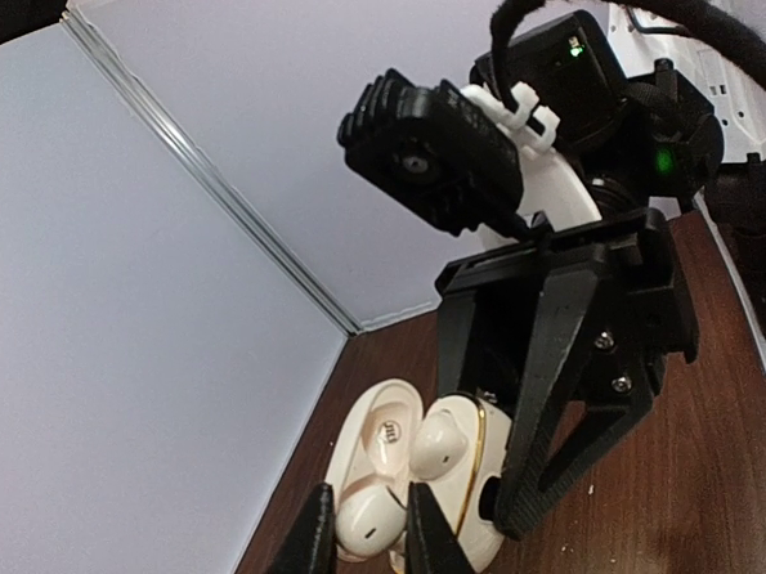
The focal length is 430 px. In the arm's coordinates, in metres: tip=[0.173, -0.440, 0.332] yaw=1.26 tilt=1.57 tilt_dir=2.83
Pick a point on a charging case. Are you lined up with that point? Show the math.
Charging case: pixel (384, 420)
Where the gripper would land if lowered straight down: (369, 502)
Offset right in the picture ~ 0.008 m
Offset up in the picture ~ 0.020 m
Picture right, in the arm's axes = (cos(yaw), sin(yaw)) = (cos(1.26), sin(1.26)) = (0.306, 0.952)
Picture up, in the arm's axes = (-sin(yaw), cos(yaw)) = (-0.952, 0.306)
Move = offset right * picture right + offset up * picture up = 0.008 * (0.306, 0.952) + 0.020 * (-0.952, 0.306) = (-0.017, 0.014) m
Target = tip + move = (0.173, -0.440) + (-0.017, 0.014) = (0.156, -0.426) m
Distance to move = sqrt((-0.017)**2 + 0.014**2) = 0.022 m
Lined up (within 0.02 m)? 0.022 >= 0.02, so no
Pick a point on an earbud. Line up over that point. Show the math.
Earbud: pixel (440, 444)
Where the gripper would land if lowered straight down: (369, 502)
Offset right in the picture ~ 0.018 m
Offset up in the picture ~ 0.014 m
Picture right, in the arm's axes = (cos(yaw), sin(yaw)) = (cos(1.26), sin(1.26)) = (0.306, 0.952)
Picture up, in the arm's axes = (-sin(yaw), cos(yaw)) = (-0.952, 0.306)
Move = offset right * picture right + offset up * picture up = 0.018 * (0.306, 0.952) + 0.014 * (-0.952, 0.306) = (-0.008, 0.021) m
Target = tip + move = (0.173, -0.440) + (-0.008, 0.021) = (0.165, -0.419) m
Distance to move = sqrt((-0.008)**2 + 0.021**2) = 0.022 m
Lined up already (within 0.02 m)? 0.022 >= 0.02, so no
